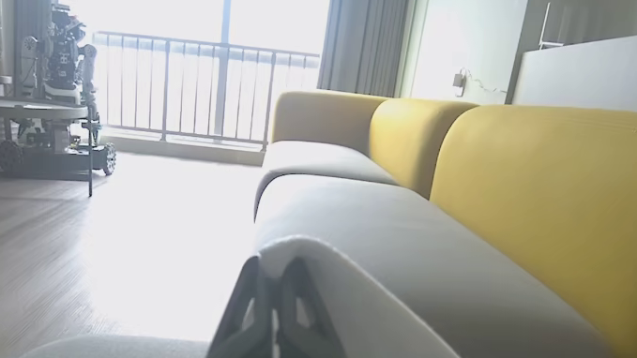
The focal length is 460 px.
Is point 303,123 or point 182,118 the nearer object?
point 303,123

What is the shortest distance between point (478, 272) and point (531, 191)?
1.095 ft

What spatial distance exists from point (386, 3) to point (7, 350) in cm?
361.8

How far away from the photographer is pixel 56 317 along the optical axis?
1150 millimetres

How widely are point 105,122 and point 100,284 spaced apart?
3.009m

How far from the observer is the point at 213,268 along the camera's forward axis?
1.650 m

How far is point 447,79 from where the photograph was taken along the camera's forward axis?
270.1 centimetres

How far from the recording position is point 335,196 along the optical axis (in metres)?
1.343

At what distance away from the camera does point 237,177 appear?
3387 millimetres

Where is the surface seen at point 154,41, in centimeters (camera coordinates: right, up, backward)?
(-140.3, 117.7, -394.7)

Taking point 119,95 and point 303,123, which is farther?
point 119,95

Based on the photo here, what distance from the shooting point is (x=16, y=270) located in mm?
1381

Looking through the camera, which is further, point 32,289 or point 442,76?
point 442,76

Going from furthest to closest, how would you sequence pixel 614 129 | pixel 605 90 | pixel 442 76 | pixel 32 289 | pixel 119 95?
pixel 119 95 > pixel 442 76 > pixel 605 90 > pixel 32 289 > pixel 614 129

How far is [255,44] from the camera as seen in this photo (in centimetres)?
403.6

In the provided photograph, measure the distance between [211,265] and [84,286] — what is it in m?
0.468

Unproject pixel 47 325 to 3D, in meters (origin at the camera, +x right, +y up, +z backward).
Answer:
(-0.710, -0.383, -1.105)

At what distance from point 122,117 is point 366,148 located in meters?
2.320

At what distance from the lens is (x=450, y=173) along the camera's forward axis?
160.0 centimetres

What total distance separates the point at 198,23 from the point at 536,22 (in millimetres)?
2851

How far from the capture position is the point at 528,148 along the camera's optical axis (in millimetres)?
1156

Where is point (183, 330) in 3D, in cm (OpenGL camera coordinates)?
(-36.9, -41.6, -120.0)

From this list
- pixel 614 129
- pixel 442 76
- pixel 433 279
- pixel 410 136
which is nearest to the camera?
pixel 433 279
